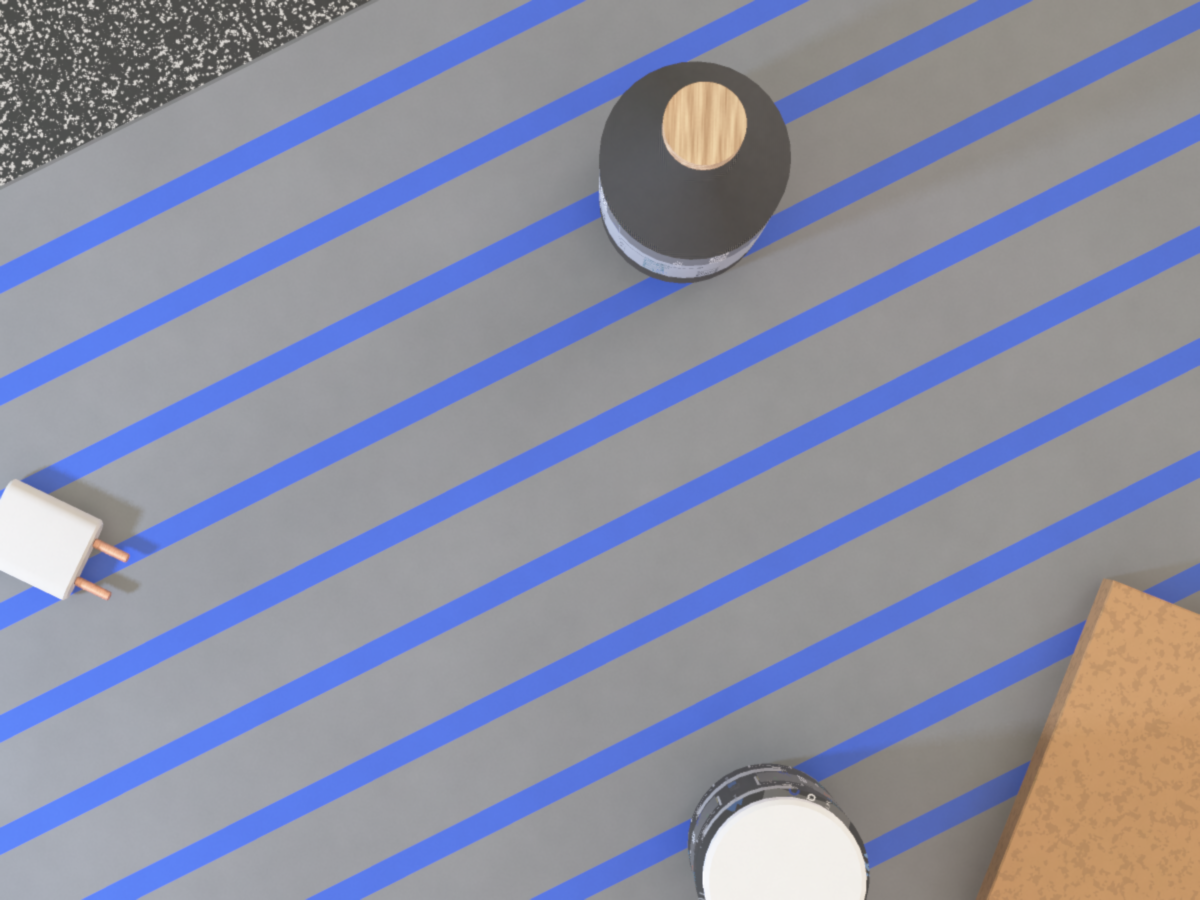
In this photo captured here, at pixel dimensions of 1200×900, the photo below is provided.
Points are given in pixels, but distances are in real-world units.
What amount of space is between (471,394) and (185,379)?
0.130m

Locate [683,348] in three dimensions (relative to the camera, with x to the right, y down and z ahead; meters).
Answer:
(0.038, -0.046, 1.432)

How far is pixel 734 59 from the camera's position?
1433mm

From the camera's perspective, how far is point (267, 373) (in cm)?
143.2

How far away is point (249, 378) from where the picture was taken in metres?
1.432

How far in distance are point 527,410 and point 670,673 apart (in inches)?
5.35

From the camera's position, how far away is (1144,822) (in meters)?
1.399

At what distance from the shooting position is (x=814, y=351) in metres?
1.432

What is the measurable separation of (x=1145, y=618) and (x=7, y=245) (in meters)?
0.539

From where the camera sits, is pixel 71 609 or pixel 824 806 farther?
pixel 71 609

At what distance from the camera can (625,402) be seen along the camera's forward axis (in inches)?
56.35

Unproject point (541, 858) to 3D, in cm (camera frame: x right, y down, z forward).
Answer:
(-2.7, 18.5, 142.9)

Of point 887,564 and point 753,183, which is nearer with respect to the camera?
point 753,183

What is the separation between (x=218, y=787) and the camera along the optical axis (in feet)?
4.689

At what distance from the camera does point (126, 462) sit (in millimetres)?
1431

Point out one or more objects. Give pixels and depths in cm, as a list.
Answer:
- charger [49, 541]: 141.7 cm

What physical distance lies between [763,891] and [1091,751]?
0.195 metres
